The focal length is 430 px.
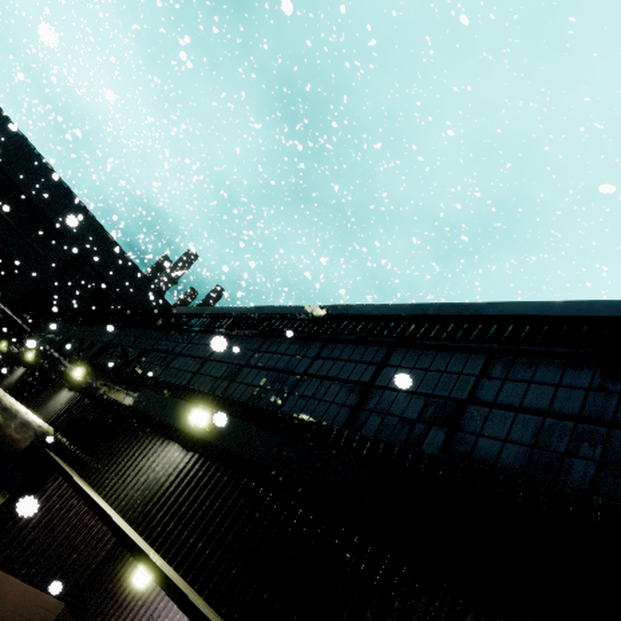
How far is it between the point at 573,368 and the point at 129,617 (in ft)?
24.9

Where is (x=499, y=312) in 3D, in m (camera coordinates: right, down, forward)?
(2.05, 0.06, 4.94)

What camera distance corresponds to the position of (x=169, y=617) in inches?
243

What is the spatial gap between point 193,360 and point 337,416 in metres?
4.17

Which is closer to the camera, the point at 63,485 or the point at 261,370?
the point at 261,370

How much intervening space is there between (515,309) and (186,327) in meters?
6.99

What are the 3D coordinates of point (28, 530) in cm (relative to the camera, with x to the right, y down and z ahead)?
(-518, 406, 702)

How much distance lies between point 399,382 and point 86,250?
91.4ft

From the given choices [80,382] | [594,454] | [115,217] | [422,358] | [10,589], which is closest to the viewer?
[594,454]

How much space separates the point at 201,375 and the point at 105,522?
131 inches

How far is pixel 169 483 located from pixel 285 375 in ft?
7.51

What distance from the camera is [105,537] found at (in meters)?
7.98

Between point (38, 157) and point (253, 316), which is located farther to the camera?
point (38, 157)

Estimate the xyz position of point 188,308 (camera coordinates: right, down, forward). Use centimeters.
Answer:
(-291, 0, 992)

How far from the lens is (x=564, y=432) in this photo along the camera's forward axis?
382 centimetres

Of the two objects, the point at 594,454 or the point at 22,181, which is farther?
the point at 22,181

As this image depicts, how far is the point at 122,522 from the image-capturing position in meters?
5.10

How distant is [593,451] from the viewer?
3.59 metres

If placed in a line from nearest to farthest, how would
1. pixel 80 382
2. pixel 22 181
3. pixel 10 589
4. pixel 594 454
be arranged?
1. pixel 594 454
2. pixel 10 589
3. pixel 80 382
4. pixel 22 181

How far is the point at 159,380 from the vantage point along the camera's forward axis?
320 inches

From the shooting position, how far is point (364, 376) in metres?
5.59

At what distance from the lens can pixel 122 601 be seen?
6843 millimetres

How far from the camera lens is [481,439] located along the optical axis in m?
4.13
